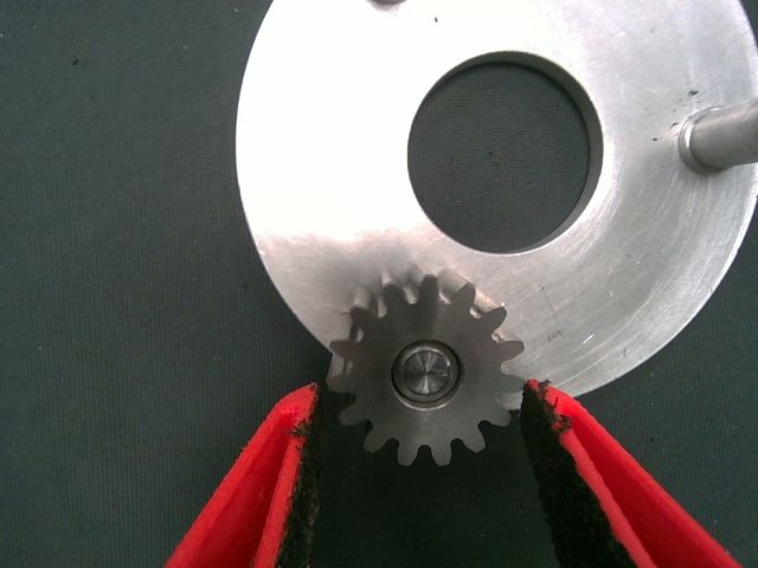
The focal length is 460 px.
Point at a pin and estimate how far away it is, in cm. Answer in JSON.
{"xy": [425, 370], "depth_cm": 9.3}
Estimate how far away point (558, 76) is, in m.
0.12
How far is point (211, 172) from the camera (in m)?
0.12
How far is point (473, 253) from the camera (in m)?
0.12
